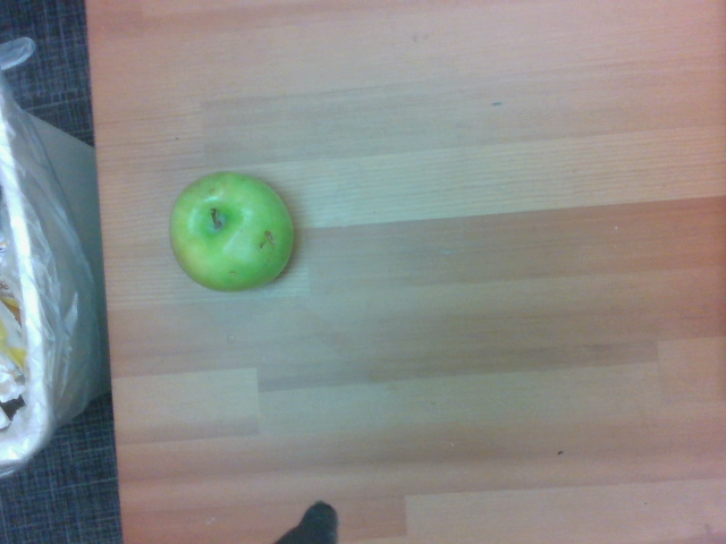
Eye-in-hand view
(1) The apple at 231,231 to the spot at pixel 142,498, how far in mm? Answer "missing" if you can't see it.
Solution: 169 mm
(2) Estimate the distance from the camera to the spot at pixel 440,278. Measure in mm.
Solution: 399 mm
